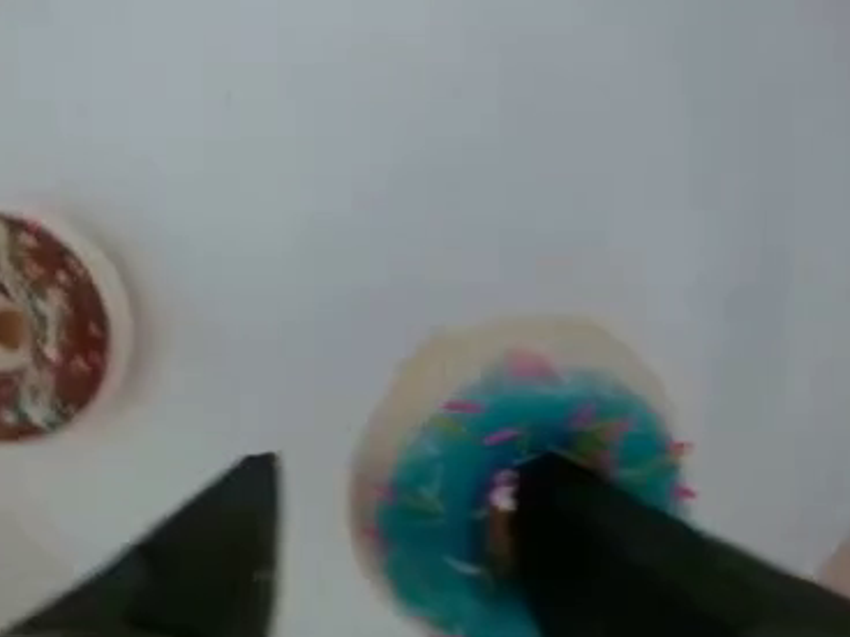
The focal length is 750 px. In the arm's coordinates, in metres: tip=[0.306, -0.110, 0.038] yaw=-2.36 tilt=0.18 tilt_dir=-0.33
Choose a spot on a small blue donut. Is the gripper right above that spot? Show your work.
Small blue donut: pixel (513, 501)
Where the gripper would land: (389, 467)
Offset right in the picture: about 0.016 m
Offset up in the picture: about 0.000 m
Picture right, in the arm's axes = (cos(yaw), sin(yaw)) = (cos(-2.36), sin(-2.36)) = (-0.710, -0.704)
Picture up, in the arm's axes = (-sin(yaw), cos(yaw)) = (0.704, -0.710)
Move = offset right * picture right + offset up * picture up = 0.016 * (-0.710, -0.704) + 0.000 * (0.704, -0.710) = (-0.011, -0.011) m
New position = tip + move = (0.306, -0.110) + (-0.011, -0.011) = (0.295, -0.121) m
Distance to move = sqrt((-0.011)^2 + (-0.011)^2) = 0.016 m
Lined up (within 0.02 m)? 0.016 < 0.02, so yes
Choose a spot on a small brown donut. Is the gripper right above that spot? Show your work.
Small brown donut: pixel (1, 328)
Where the gripper would land: (389, 467)
Offset right in the picture: about -0.074 m
Offset up in the picture: about 0.015 m
Picture right, in the arm's axes = (cos(yaw), sin(yaw)) = (cos(-2.36), sin(-2.36)) = (-0.710, -0.704)
Picture up, in the arm's axes = (-sin(yaw), cos(yaw)) = (0.704, -0.710)
Move = offset right * picture right + offset up * picture up = -0.074 * (-0.710, -0.704) + 0.015 * (0.704, -0.710) = (0.063, 0.041) m
New position = tip + move = (0.306, -0.110) + (0.063, 0.041) = (0.369, -0.069) m
Distance to move = sqrt(0.063^2 + 0.041^2) = 0.075 m
Lined up (within 0.02 m)? 0.075 >= 0.02, so no
